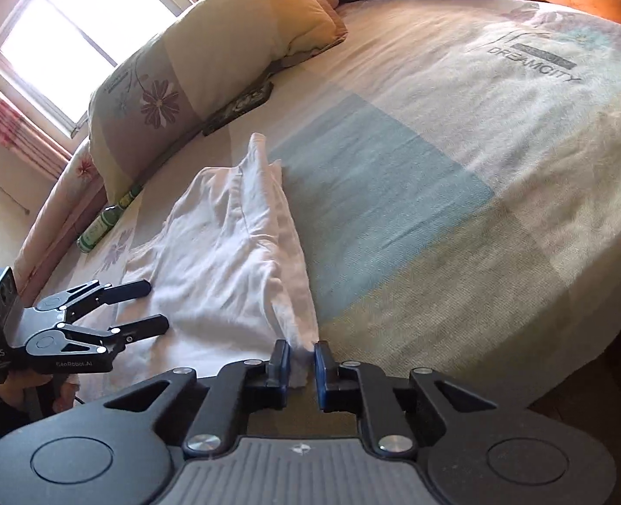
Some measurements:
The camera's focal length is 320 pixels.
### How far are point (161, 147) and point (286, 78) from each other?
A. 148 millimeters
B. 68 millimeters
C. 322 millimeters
C

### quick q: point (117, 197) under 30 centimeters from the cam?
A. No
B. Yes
A

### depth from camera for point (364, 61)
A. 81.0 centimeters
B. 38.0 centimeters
B

